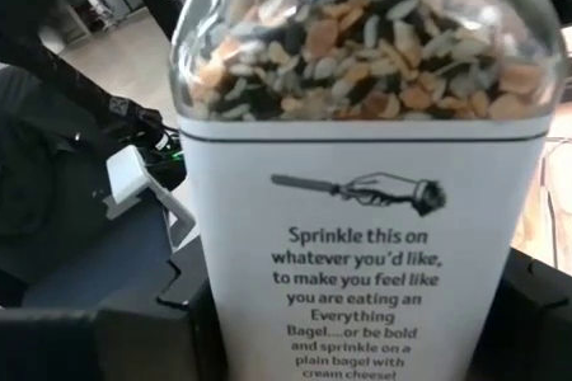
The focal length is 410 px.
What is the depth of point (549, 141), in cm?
47.7
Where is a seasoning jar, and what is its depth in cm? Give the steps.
Pixel: (371, 64)
Opposite edges: (186, 152), (539, 152)
Apparent span = 539 - 186 = 353 px
Actual span ≈ 4.7 cm
Distance from the camera = focal length · actual span / apparent span = 410 · 4.7 / 353 = 5.5 cm
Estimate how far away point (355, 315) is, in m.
0.065
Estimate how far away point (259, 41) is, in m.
0.050
